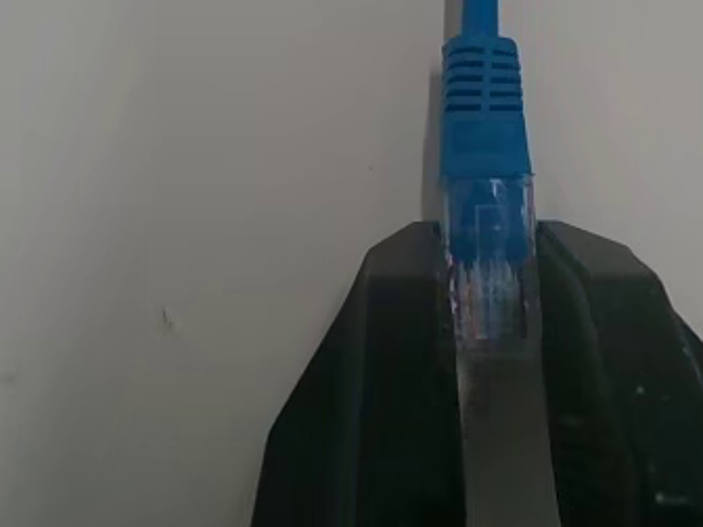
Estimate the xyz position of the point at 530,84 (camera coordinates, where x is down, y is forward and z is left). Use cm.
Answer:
(-2.4, 10.9, -2.4)

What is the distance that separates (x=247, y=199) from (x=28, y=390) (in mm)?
34

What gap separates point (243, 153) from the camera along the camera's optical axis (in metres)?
0.110

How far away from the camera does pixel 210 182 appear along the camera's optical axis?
0.108m

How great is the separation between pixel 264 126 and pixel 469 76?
29mm

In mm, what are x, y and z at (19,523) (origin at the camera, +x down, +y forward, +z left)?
(28, 95, 35)

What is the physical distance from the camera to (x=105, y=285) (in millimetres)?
104

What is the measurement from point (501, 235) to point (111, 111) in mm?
56

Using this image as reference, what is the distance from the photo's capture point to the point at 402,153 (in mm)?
109

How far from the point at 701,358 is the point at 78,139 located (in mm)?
82

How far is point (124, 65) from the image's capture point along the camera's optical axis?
11.5cm

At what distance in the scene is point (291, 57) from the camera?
0.114 meters

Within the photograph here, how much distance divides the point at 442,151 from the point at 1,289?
5.6 cm

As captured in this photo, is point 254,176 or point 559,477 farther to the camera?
point 254,176

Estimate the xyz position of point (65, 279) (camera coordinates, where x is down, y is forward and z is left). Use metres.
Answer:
(0.002, 0.104, 0.035)

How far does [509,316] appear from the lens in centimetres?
9.0

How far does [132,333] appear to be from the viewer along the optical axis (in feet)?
0.334

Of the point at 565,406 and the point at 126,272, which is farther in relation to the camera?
the point at 126,272

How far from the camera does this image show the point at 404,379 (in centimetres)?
6.8
